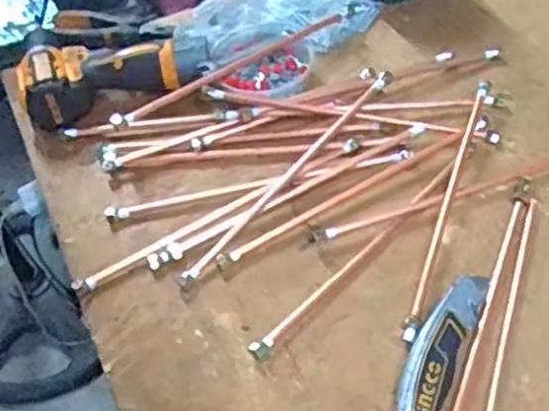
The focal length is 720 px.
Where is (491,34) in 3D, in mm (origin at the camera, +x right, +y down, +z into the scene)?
(253, -200, 826)

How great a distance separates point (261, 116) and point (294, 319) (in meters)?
0.229

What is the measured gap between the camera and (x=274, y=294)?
64.3 centimetres

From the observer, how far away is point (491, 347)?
0.584m

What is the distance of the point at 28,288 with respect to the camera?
1.575m

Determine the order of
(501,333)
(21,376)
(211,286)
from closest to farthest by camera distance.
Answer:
1. (501,333)
2. (211,286)
3. (21,376)

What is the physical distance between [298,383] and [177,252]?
17.7cm

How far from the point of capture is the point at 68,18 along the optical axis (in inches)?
35.41

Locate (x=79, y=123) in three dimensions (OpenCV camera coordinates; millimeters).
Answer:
(-213, -89, 794)

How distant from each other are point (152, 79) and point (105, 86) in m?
0.053

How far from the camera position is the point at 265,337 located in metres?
0.616

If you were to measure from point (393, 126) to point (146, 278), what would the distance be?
0.960ft

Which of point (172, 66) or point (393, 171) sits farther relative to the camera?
point (172, 66)

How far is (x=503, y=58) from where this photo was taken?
31.35 inches

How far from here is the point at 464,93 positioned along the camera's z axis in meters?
0.775

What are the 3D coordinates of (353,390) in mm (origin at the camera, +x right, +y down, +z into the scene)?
(65, 152, 581)

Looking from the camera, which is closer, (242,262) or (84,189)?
(242,262)

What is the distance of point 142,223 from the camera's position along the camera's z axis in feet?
2.312

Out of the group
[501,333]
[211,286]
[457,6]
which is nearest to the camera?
[501,333]

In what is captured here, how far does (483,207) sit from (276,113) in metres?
0.231

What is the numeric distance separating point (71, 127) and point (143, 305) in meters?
0.242

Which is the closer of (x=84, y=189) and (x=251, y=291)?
(x=251, y=291)

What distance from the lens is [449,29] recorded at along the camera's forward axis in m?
0.842
